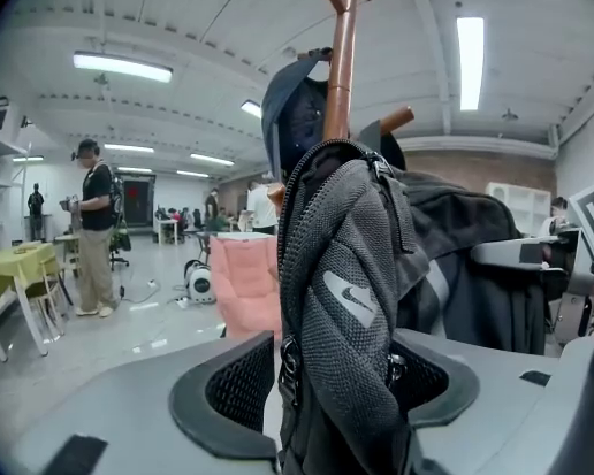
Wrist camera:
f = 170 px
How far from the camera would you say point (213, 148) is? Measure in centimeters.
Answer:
approx. 444.8 centimeters
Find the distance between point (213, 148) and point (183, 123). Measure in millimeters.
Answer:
approx. 1394 millimeters
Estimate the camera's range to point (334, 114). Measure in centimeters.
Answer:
approx. 18.7 centimeters
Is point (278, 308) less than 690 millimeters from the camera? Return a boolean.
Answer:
false
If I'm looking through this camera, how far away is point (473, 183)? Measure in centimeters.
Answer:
approx. 187.6 centimeters
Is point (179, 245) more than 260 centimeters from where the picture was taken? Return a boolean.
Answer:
true
